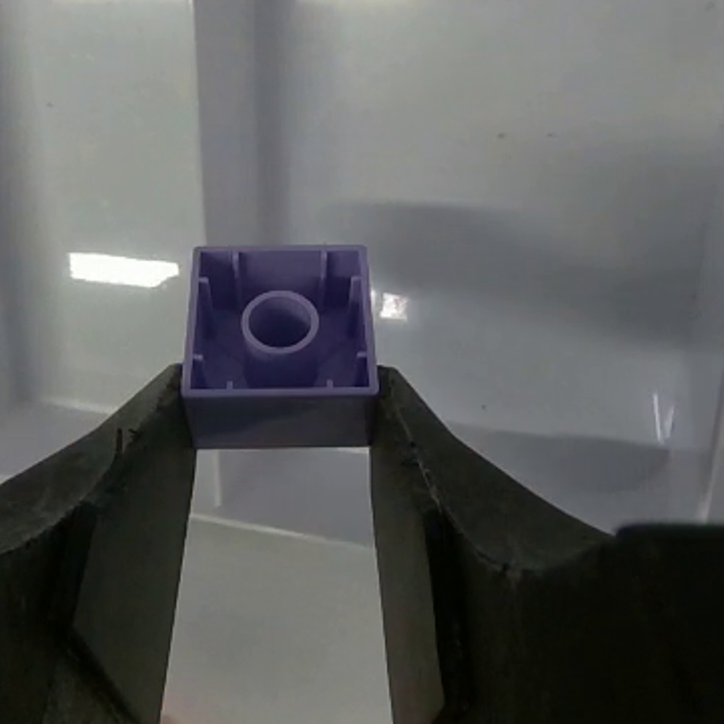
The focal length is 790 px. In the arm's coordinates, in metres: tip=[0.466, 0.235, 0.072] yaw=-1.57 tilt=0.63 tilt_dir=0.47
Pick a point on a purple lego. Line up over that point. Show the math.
Purple lego: pixel (279, 337)
Spot straight below the gripper: (282, 386)
Offset right in the picture ~ 0.000 m
Offset up in the picture ~ 0.010 m
Picture right, in the arm's axes = (cos(yaw), sin(yaw)) = (cos(-1.57), sin(-1.57)) = (0.001, -1.000)
Picture up, in the arm's axes = (-sin(yaw), cos(yaw)) = (1.000, 0.001)
Move = offset right * picture right + offset up * picture up = 0.000 * (0.001, -1.000) + 0.010 * (1.000, 0.001) = (0.010, 0.000) m
Target = tip + move = (0.466, 0.235) + (0.010, 0.000) = (0.476, 0.235) m
Distance to move = sqrt(0.010**2 + 0.000**2) = 0.010 m
Already lined up (within 0.02 m)? 0.010 < 0.02, so yes
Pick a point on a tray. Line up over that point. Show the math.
Tray: pixel (496, 113)
Spot straight below the gripper: (282, 386)
Offset right in the picture ~ 0.031 m
Offset up in the picture ~ 0.047 m
Picture right, in the arm's axes = (cos(yaw), sin(yaw)) = (cos(-1.57), sin(-1.57)) = (0.001, -1.000)
Picture up, in the arm's axes = (-sin(yaw), cos(yaw)) = (1.000, 0.001)
Move = offset right * picture right + offset up * picture up = 0.031 * (0.001, -1.000) + 0.047 * (1.000, 0.001) = (0.047, -0.031) m
Target = tip + move = (0.466, 0.235) + (0.047, -0.031) = (0.513, 0.204) m
Distance to move = sqrt(0.047**2 + (-0.031)**2) = 0.056 m
Already lined up (within 0.02 m)? 0.056 >= 0.02, so no
